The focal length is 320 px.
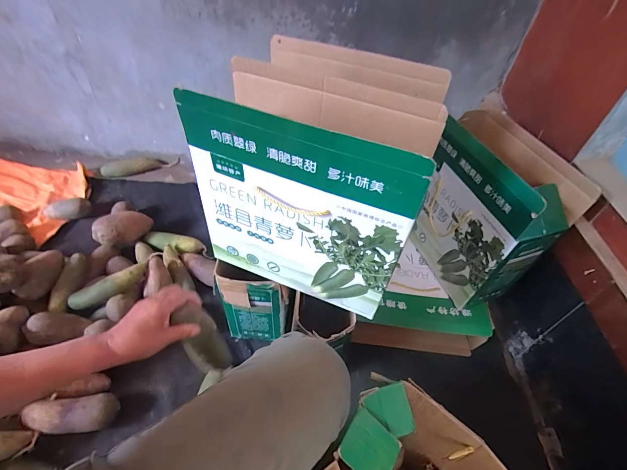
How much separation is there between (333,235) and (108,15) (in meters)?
0.894

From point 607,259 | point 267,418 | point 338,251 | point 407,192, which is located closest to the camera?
point 267,418

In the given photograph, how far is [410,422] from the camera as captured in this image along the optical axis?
437mm

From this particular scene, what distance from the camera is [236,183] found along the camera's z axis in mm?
486

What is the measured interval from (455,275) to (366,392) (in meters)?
0.439

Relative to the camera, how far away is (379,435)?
407 mm

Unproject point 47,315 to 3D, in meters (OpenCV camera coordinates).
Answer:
(-0.565, 0.171, 0.671)

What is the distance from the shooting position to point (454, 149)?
27.02 inches

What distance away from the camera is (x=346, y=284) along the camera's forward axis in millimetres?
550

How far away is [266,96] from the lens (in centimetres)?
53.5

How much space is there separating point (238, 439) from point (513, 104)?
1.051 meters

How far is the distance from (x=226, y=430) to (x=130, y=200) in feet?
3.218

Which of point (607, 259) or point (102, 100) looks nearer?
point (607, 259)

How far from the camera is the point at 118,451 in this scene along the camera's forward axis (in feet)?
1.141

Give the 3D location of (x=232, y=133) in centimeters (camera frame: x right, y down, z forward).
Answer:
(-10.6, -13.3, 41.4)

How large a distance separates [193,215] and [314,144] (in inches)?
34.83

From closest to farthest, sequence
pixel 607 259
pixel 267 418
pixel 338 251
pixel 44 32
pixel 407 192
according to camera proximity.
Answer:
pixel 267 418 < pixel 407 192 < pixel 338 251 < pixel 607 259 < pixel 44 32

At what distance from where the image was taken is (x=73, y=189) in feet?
3.578

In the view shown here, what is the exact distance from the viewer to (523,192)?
0.551 meters

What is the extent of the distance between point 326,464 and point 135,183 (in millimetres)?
1135

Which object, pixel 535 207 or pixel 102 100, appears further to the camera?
pixel 102 100

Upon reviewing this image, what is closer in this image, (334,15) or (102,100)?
(334,15)

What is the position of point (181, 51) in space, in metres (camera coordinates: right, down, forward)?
(-0.397, -0.552, 0.951)
